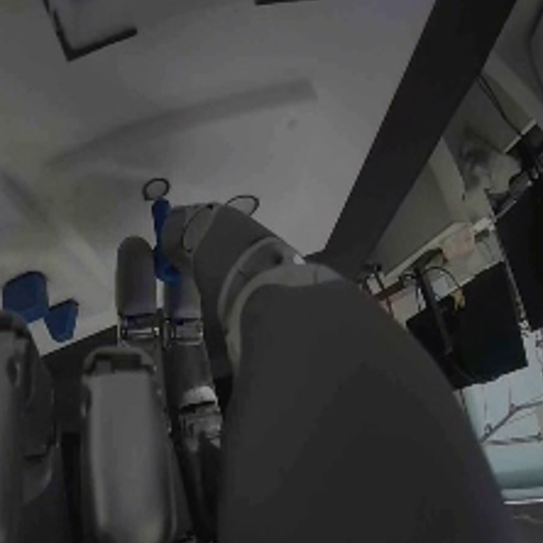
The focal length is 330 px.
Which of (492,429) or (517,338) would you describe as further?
(492,429)

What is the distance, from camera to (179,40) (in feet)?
0.32

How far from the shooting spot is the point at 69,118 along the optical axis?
98mm

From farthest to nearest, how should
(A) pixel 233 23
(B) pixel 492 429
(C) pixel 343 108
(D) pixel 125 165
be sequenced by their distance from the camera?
(B) pixel 492 429 > (C) pixel 343 108 > (D) pixel 125 165 > (A) pixel 233 23

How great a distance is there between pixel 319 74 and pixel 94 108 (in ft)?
0.28

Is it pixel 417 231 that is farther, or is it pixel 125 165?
pixel 417 231

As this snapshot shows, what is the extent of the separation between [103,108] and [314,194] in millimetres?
134

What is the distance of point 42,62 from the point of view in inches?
3.08

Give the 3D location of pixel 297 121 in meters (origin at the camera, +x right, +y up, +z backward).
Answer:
(0.012, 0.054, -0.144)

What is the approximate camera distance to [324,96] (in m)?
0.14

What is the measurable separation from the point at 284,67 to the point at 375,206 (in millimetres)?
162

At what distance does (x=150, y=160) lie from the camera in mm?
124

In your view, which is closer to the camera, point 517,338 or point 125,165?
point 125,165

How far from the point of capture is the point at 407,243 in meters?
1.28

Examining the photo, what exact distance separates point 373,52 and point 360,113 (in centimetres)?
3.2

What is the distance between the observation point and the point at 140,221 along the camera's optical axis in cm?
15.2

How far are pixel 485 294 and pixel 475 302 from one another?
0.154ft

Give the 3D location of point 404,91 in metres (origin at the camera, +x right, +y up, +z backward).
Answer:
(0.067, 0.075, -0.156)

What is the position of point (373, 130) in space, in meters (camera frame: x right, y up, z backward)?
(0.056, 0.063, -0.175)

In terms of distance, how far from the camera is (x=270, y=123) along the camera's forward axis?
13.7cm

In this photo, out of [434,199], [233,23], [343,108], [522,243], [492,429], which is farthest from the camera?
[492,429]

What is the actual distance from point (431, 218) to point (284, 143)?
3.936 ft

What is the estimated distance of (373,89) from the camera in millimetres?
147
